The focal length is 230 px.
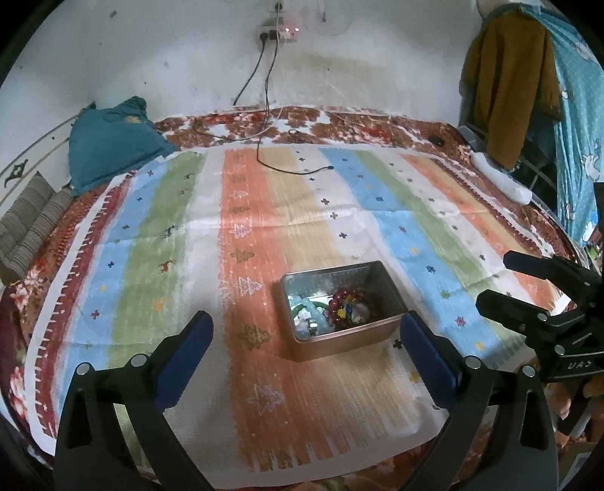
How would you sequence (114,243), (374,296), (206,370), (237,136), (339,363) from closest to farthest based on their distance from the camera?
(206,370), (339,363), (374,296), (114,243), (237,136)

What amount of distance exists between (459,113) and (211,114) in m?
1.447

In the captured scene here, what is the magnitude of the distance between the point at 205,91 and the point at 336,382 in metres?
1.149

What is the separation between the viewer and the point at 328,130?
0.875 metres

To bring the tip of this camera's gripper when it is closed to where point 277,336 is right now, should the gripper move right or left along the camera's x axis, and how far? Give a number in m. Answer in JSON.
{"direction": "left", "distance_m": 0.036}

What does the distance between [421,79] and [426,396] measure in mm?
1395

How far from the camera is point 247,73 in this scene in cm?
79.1

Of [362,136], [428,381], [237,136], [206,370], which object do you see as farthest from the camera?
[362,136]

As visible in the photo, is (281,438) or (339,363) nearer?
(281,438)

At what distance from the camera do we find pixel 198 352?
0.296ft

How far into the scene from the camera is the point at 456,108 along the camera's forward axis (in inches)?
40.70

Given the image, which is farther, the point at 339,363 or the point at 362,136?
the point at 362,136

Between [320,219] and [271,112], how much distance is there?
0.723 metres

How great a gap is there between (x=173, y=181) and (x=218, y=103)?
1.945 feet

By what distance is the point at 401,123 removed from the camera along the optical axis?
1.015 meters

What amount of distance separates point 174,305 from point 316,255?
24.5 cm

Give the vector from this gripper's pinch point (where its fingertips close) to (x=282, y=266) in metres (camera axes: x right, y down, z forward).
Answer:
(-0.037, -0.006, 0.241)

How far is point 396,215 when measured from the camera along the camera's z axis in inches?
19.58

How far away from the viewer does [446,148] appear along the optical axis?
95.3 cm

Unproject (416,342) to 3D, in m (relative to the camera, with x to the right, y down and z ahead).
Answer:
(0.049, 0.041, 0.088)

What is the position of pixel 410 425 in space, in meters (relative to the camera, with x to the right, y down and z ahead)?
(0.122, 0.206, 0.192)

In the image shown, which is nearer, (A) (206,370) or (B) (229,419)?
(B) (229,419)

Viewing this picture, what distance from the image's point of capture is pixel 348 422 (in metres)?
0.202

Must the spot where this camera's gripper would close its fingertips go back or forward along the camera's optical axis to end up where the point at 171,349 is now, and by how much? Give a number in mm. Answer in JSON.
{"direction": "back", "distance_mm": 57}

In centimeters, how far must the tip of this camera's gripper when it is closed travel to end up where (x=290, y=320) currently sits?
11.9

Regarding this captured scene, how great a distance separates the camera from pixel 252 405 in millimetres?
209

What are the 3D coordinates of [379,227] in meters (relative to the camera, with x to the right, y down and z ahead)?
(0.152, -0.044, 0.461)
